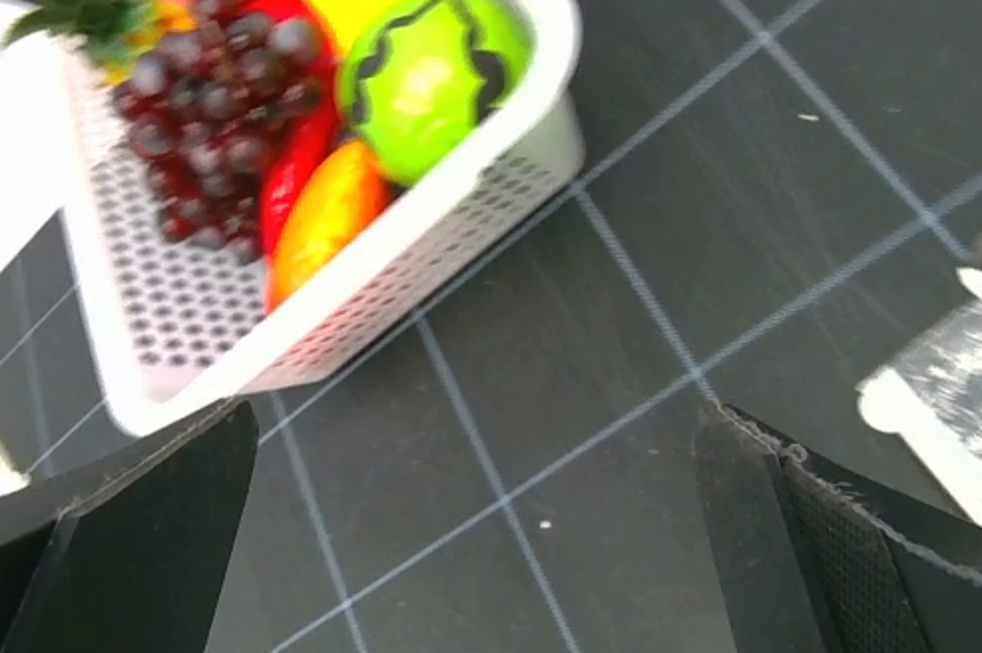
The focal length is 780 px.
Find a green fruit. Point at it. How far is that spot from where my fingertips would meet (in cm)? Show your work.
Where the fingertips would meet: at (468, 425), depth: about 14.9 cm
Green fruit: at (443, 58), depth: about 28.1 cm
Forward = object depth - fingertip depth = 28.1 - 14.9 = 13.2 cm
Right of the fingertips: about -1.2 cm
Down from the fingertips: about -11.6 cm
Straight-line distance = sqrt(forward^2 + right^2 + down^2) = sqrt(13.2^2 + (-1.2)^2 + (-11.6)^2) = 17.6 cm
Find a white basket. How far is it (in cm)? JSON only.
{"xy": [186, 341], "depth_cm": 38.5}
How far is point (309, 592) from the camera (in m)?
0.402
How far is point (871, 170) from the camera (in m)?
0.302
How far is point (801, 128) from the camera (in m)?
0.320
